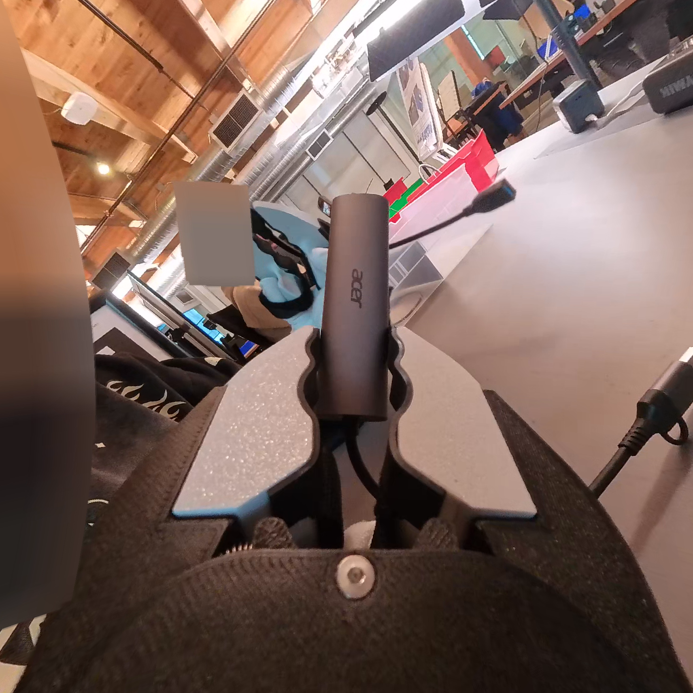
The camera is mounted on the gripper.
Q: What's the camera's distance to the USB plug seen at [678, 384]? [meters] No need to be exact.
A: about 0.13 m
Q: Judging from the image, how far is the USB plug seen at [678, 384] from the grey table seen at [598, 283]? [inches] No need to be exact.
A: about 6 in
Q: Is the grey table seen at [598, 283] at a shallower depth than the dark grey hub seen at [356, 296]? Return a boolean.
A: false
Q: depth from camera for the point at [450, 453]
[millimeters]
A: about 73 mm
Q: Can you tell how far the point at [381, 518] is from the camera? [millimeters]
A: about 199 mm
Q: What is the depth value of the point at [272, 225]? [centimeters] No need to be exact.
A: about 25 cm
